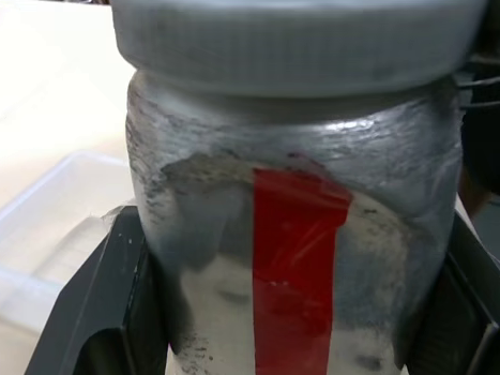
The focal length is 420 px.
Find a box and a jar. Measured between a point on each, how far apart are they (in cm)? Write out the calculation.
Box: pixel (28, 251), depth: about 25.4 cm
Jar: pixel (296, 261), depth: about 5.8 cm
Gap across the image: about 13.4 cm
Depth gap = 25.4 - 5.8 = 19.6 cm
Distance = sqrt(gap across the image^2 + depth gap^2) = sqrt(13.4^2 + 19.6^2) = 23.7 cm
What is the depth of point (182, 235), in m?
0.062
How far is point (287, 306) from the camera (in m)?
0.062
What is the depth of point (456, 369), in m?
0.062
